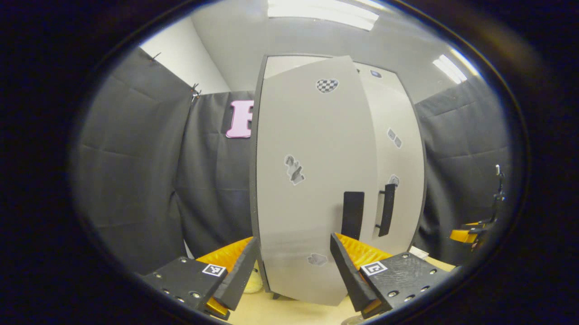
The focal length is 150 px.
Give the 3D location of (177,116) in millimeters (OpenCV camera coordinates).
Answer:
(-801, -397, 757)

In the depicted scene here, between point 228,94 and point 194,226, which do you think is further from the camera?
point 228,94

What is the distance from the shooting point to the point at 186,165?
778 mm

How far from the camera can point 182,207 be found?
70.8 cm

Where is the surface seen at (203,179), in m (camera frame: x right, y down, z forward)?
(-0.536, 0.105, 0.791)

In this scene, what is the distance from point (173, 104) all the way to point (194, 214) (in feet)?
2.88

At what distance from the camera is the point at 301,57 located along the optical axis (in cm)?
37.4

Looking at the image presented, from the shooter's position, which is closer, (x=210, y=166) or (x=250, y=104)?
(x=210, y=166)

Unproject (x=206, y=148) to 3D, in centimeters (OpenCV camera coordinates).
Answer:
(-54.6, -12.1, 84.6)

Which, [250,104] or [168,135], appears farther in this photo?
[250,104]

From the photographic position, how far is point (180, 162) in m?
0.77

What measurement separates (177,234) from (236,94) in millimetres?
1229

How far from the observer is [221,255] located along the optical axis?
8.9 centimetres

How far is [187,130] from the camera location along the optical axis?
32.99 inches

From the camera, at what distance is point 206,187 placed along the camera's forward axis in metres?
0.78

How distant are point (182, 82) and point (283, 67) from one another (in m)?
1.00

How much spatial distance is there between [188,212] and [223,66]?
7.441ft

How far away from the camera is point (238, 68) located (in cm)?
169.2

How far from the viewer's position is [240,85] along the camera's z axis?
2.09 meters

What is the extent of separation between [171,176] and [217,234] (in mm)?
511

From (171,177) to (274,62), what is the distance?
901 mm
